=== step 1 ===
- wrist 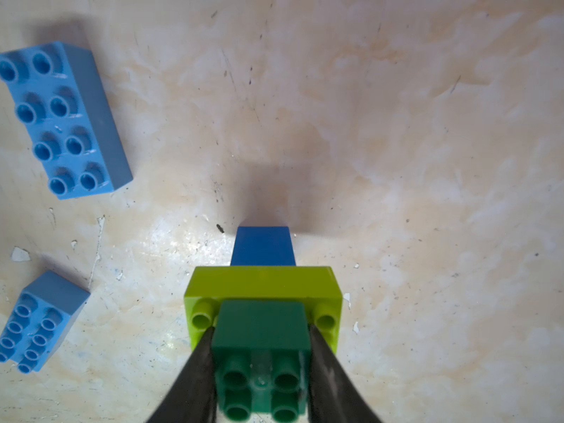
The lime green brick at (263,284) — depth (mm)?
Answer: about 89 millimeters
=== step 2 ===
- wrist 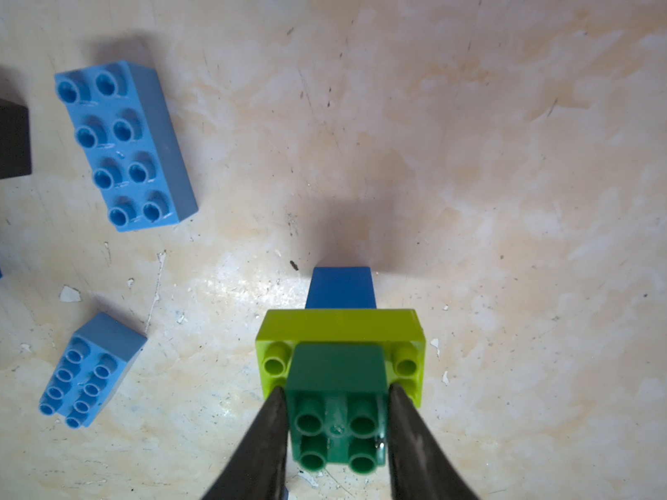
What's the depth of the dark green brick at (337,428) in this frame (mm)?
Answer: about 84 millimeters
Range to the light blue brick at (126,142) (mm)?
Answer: about 116 millimeters
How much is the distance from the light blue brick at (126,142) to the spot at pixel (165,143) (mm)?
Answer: about 16 millimeters
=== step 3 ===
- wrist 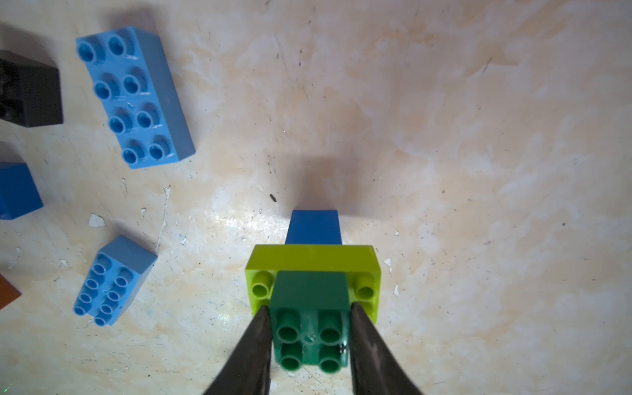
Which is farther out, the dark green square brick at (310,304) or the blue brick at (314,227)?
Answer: the blue brick
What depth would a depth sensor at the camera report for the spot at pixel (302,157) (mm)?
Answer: about 144 millimeters
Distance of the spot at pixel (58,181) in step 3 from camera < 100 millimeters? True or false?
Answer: false
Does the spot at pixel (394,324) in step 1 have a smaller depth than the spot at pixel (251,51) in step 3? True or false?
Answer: false
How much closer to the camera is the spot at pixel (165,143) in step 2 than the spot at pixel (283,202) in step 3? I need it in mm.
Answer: 27 millimeters
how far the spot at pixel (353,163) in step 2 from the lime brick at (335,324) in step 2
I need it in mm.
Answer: about 77 millimeters
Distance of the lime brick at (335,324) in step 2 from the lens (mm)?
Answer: about 99 millimeters
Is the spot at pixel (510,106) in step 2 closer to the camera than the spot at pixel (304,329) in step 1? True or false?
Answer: false
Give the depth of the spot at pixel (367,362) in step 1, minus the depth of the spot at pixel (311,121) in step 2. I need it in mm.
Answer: 64 millimeters
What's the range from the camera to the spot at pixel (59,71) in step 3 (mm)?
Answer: about 132 millimeters
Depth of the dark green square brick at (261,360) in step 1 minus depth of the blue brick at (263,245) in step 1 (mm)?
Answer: about -58 millimeters
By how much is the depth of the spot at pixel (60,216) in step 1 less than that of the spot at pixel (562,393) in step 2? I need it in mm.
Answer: 51 millimeters
